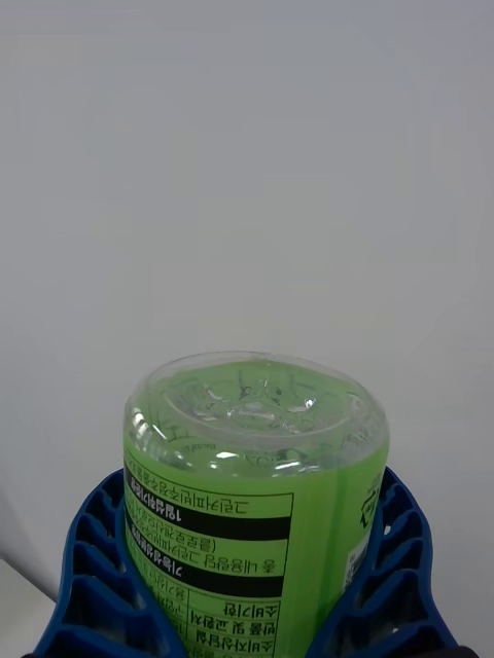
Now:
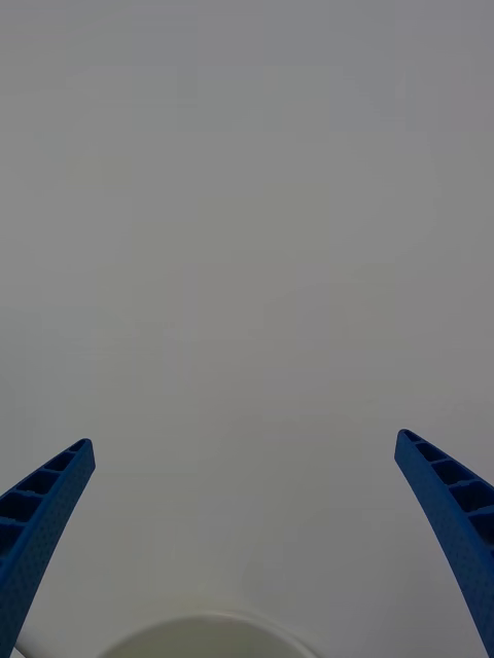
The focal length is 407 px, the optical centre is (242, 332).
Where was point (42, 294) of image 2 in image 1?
[28, 300]
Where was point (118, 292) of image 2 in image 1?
[110, 292]
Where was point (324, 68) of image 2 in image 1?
out of view
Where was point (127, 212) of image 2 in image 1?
[102, 193]
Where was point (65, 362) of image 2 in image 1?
[68, 374]
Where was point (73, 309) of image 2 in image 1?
[65, 315]
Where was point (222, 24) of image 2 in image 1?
out of view
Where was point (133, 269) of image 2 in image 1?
[122, 264]
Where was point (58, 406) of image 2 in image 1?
[70, 421]
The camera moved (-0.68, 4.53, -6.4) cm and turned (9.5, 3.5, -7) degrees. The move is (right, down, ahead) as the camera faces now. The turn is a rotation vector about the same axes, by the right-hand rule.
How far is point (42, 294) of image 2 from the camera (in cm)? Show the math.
Match in image 1: (28, 300)
Lens distortion: small
Corrected for the turn = (28, 300) rotated by (-9.5, -3.5, 7) degrees = (-2, 339)
Shift in y = 339 - 294 = 45 px
Pixels from centre = 339 - 332 = 7 px
Depth = (focal length * move down - pixels from centre * move ahead) / shift = (407 * 4.53 - 7 * (-6.4)) / 45 = (1843.71 - (-44.8)) / 45 = 1888.51 / 45 = 42.0 cm
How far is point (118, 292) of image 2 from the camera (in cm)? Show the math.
Match in image 1: (110, 292)
Lens distortion: small
Corrected for the turn = (110, 292) rotated by (-9.5, -3.5, 7) degrees = (85, 342)
Shift in y = 342 - 292 = 50 px
Pixels from centre = 342 - 332 = 10 px
Depth = (focal length * move down - pixels from centre * move ahead) / shift = (407 * 4.53 - 10 * (-6.4)) / 50 = (1843.71 - (-64)) / 50 = 1907.71 / 50 = 38.2 cm
